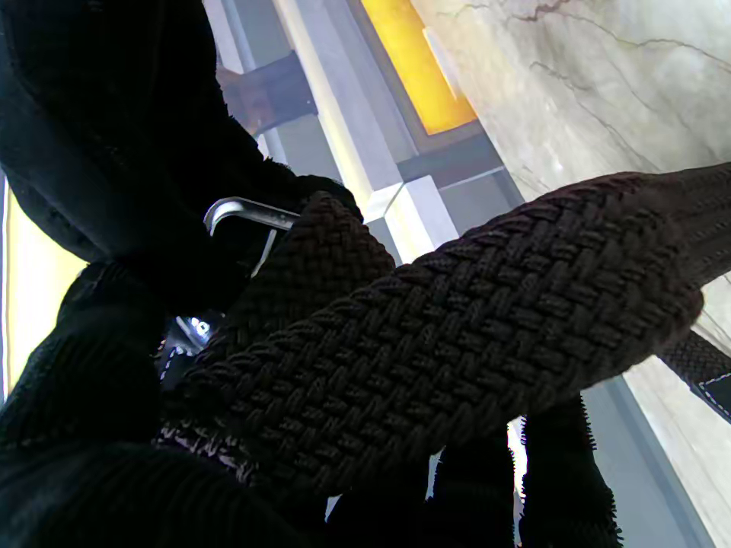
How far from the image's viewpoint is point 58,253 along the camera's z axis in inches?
21.07

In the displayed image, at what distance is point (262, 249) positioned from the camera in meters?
0.16

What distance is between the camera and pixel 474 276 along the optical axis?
84mm

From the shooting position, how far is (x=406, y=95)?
54.3 cm

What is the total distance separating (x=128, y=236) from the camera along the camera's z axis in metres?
0.10

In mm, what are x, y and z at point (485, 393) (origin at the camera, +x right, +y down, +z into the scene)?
(23, 23, 79)

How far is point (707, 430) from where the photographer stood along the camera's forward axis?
0.29m

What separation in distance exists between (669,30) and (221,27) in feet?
2.05

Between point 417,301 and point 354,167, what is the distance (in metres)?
0.45

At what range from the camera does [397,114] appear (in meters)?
0.54

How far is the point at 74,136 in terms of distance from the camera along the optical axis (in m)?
0.09

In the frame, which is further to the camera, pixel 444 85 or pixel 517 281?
pixel 444 85

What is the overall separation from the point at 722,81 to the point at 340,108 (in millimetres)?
438

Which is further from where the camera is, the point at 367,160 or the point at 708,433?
the point at 367,160

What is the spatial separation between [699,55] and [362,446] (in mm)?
210

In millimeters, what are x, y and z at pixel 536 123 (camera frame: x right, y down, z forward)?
(147, -129, 363)

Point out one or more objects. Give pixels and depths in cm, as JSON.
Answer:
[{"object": "belt", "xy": [449, 336], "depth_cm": 8.2}]
